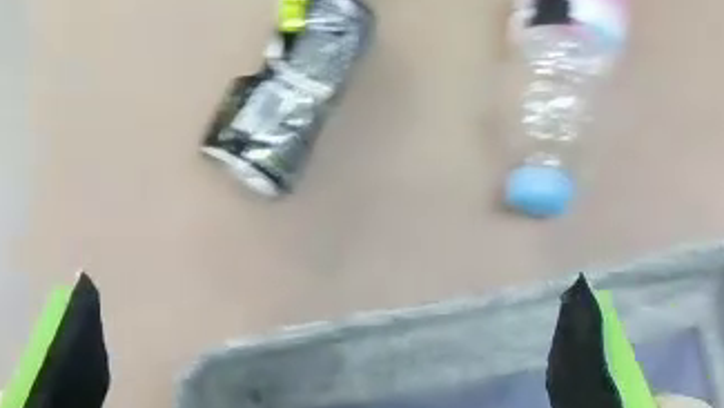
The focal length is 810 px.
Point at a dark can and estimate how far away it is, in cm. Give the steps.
Location: (290, 88)
Edge pixels: (261, 66), (335, 108)
Size in the image = √((335 − 261)² + (108 − 66)²) = 85 px
True size ≈ 4.3 cm
Depth = focal length × true size / size in the image = 810 × 4.3 / 85 = 41.0 cm
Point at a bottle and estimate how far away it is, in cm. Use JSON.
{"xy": [562, 54], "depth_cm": 37.9}
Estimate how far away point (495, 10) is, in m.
0.443
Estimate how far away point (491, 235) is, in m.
0.404
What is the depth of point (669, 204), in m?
0.389
